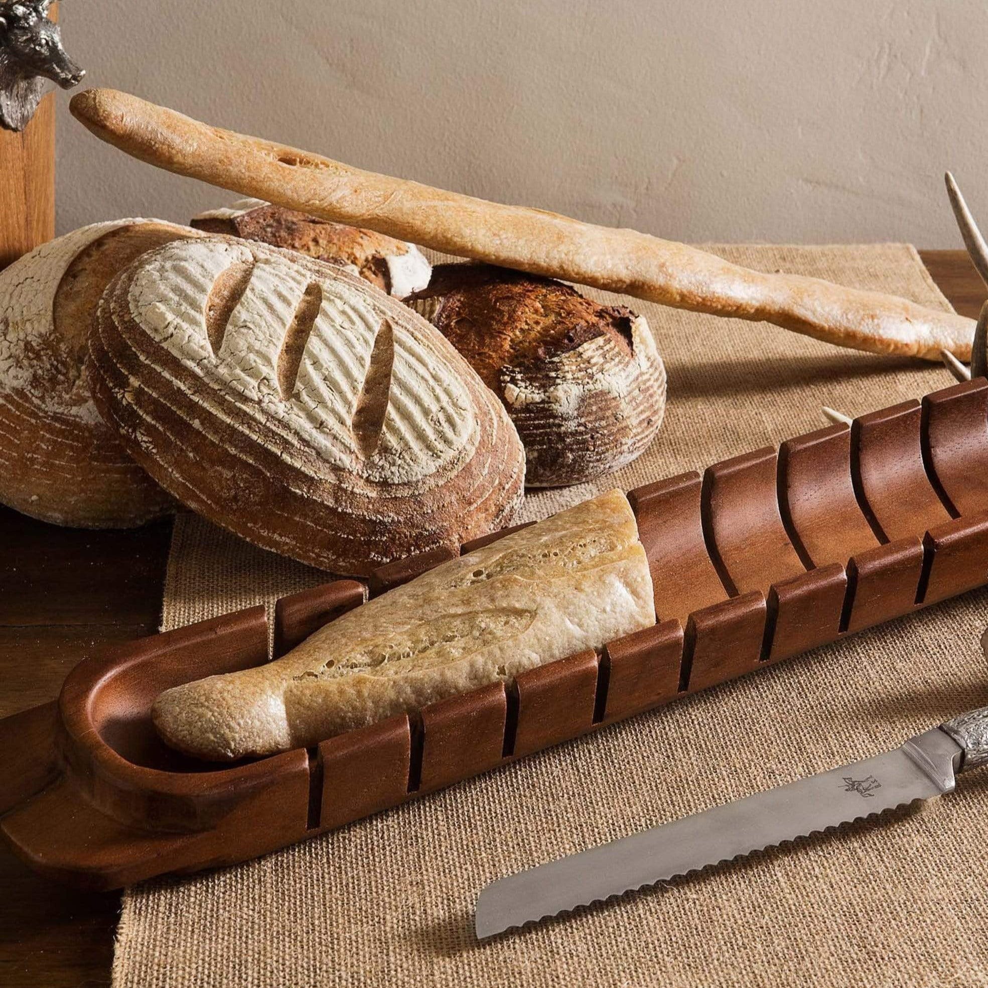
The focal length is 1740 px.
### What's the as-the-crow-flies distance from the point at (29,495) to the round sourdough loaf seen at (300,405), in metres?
They're about 0.165 m apart.

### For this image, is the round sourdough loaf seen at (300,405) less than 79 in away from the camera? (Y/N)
Y

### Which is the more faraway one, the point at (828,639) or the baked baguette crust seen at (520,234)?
I'd go with the baked baguette crust seen at (520,234).

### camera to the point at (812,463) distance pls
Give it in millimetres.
About 916 mm.

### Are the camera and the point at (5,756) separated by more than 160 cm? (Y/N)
N

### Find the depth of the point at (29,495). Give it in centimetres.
The camera is 91.7 cm from the point at (29,495).

